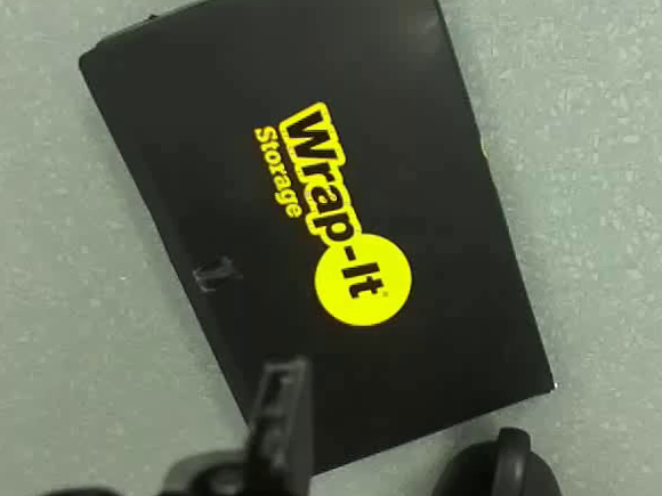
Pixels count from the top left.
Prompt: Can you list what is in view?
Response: I can see a black Wrap-It Storage box and some dark parts that appear to be my gripper.

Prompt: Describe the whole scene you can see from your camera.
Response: A black box with yellow Wrap-It Storage branding lies at an angle on a speckled, pale grey-green surface. Dark parts that look like my gripper show along the bottom edge of the view, partly in front of the box.

Prompt: Give me the range from the camera to the spot at pixel (53, 468). Reply in plain English.
Response: Roughly 23.7 inches.

Prompt: Quick one: depth of the point at (451, 489)? Reply in plain English.
Response: Its depth is about 18.1 inches.

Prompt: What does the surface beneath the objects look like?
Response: It is a pale grey-green surface with a fine speckled pattern.

